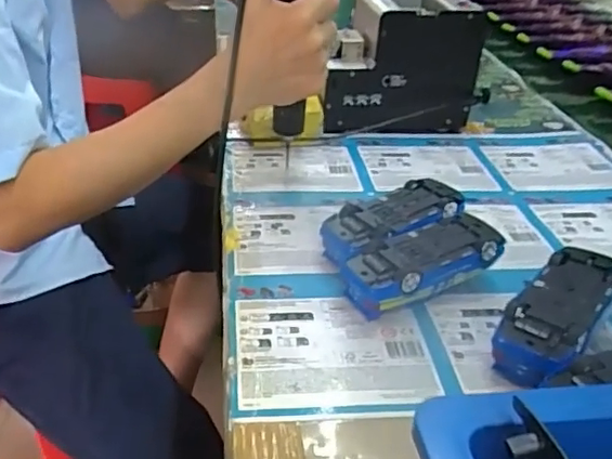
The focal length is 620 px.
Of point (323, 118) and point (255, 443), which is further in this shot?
point (323, 118)

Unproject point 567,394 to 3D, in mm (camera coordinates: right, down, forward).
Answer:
(108, 68, 265)

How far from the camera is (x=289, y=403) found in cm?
40.0

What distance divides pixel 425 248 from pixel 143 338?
0.438 m

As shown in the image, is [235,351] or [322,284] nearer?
[235,351]

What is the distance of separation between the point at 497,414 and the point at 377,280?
0.206 m

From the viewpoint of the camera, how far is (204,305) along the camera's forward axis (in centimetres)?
105.8

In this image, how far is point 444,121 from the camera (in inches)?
30.31

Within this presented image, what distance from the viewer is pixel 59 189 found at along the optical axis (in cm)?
53.5

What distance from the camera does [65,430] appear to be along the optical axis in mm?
658

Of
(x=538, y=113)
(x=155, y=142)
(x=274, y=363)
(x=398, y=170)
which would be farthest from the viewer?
(x=538, y=113)

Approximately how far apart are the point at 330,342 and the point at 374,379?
42 mm

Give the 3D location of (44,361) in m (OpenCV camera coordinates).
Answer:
(-0.283, 0.143, 0.661)

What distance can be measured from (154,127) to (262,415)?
0.292 m

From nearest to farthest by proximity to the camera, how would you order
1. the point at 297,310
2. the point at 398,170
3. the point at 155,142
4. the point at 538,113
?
the point at 297,310, the point at 155,142, the point at 398,170, the point at 538,113

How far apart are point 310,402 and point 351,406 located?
0.026m

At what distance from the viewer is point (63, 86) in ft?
2.693

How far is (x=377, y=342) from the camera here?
1.473 ft

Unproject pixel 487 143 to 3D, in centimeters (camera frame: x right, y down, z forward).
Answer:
(21.9, -10.4, 76.5)

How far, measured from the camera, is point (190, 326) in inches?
41.66

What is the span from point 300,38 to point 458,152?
0.268m

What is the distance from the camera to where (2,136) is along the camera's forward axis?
0.516 meters

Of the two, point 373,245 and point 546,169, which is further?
point 546,169
